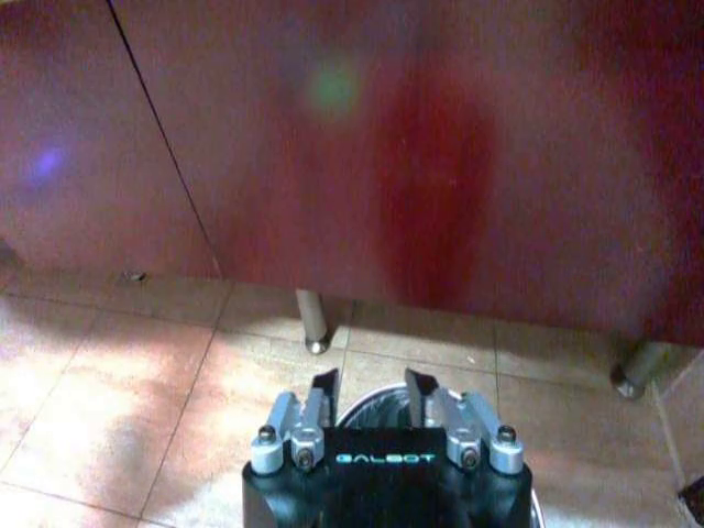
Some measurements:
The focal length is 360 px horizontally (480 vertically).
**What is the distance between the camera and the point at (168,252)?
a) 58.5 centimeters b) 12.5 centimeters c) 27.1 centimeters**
a)

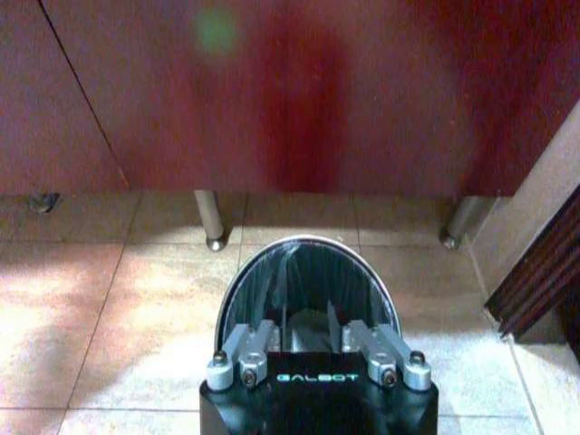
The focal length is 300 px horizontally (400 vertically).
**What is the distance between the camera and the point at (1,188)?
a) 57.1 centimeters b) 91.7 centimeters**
a)

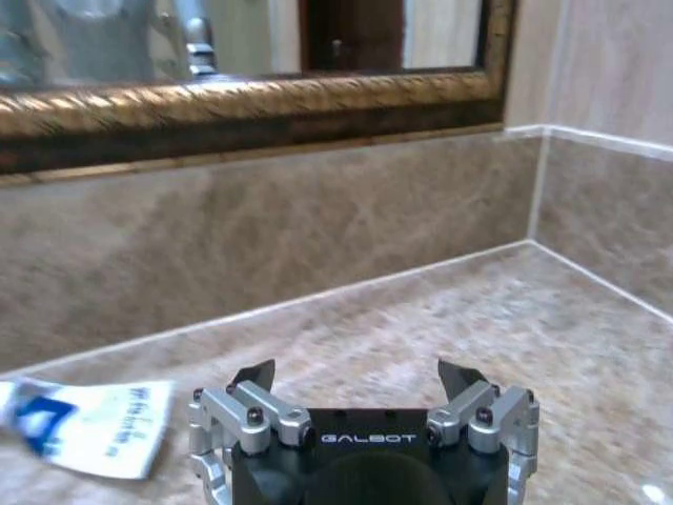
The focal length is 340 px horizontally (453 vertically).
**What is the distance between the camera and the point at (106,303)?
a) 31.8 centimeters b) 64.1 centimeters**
a)

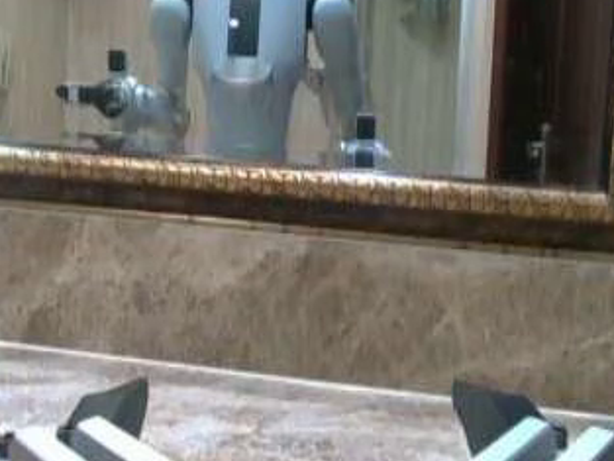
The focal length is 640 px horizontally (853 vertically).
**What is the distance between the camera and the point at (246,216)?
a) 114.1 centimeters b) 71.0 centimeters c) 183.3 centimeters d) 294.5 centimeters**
b)

